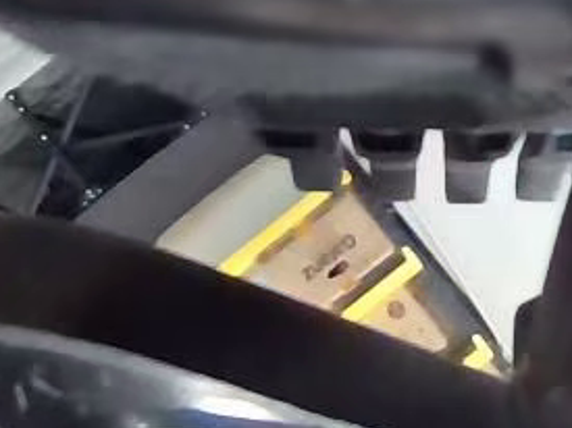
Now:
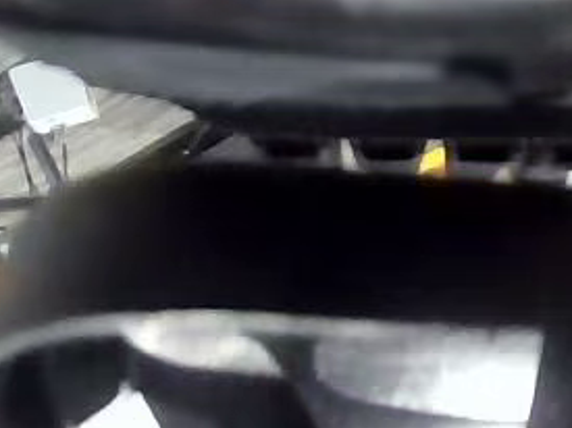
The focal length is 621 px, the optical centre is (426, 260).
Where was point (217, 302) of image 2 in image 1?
moved
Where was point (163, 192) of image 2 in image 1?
moved
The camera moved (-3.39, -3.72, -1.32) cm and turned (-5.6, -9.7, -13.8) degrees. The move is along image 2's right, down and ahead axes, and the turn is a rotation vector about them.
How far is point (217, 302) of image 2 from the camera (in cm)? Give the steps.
Same point in image 1: it moved, so can't triangulate
Estimated depth: about 6.6 cm
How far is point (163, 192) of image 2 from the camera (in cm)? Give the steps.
Same point in image 1: it moved, so can't triangulate
Estimated depth: about 7.1 cm
